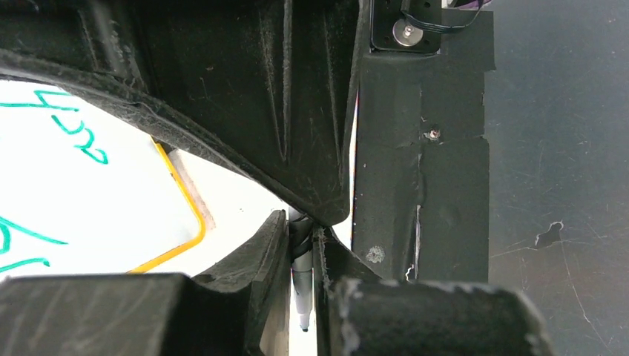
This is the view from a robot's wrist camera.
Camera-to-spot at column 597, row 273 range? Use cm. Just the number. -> 30.9
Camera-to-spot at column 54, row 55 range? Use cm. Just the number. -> 6.0
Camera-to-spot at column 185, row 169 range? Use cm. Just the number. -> 31.0
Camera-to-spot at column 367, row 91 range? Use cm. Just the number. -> 31.9
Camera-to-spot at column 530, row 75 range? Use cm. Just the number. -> 32.3
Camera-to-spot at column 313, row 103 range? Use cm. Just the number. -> 9.9
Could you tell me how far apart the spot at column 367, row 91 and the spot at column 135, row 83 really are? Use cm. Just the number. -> 27.5
